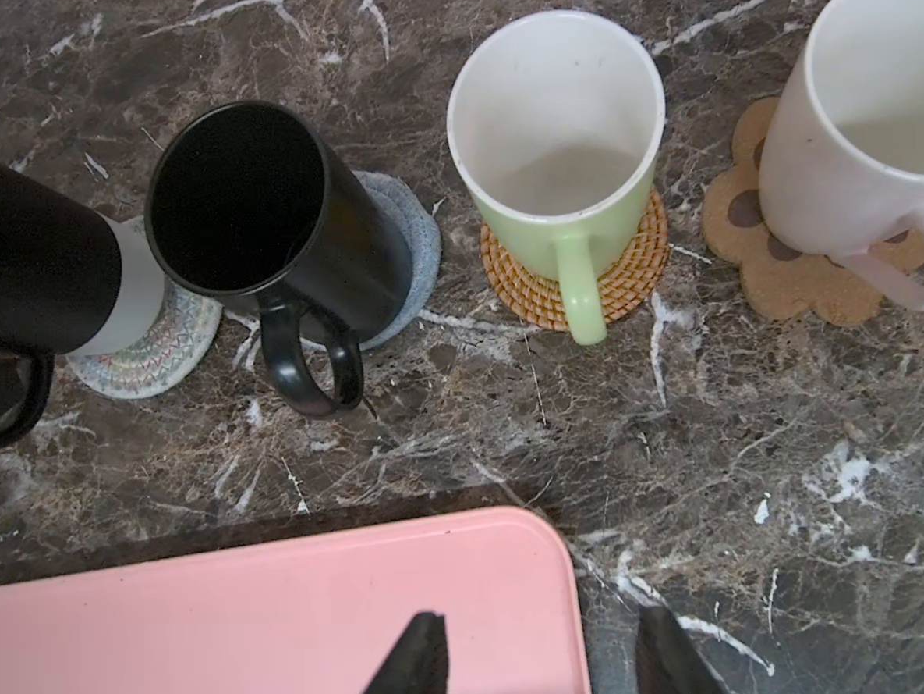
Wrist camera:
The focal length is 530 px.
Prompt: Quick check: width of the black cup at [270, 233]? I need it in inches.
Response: 2.8 inches

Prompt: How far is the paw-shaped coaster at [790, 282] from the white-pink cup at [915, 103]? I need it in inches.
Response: 3.5 inches

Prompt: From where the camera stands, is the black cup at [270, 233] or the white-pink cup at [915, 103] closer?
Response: the white-pink cup

